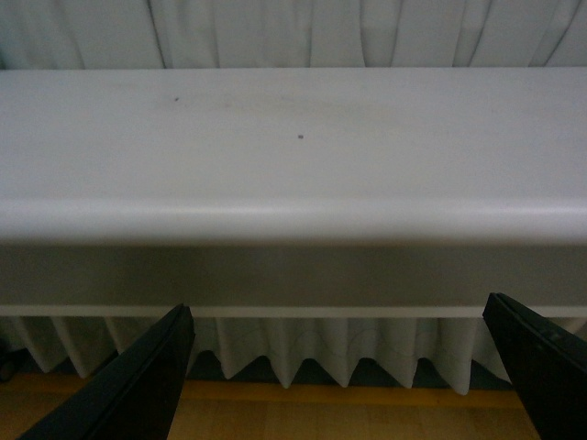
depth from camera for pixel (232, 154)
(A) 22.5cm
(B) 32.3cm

B

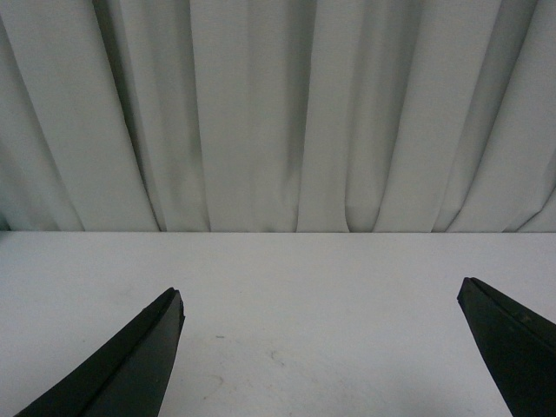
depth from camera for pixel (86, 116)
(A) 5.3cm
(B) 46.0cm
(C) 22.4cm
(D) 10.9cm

B

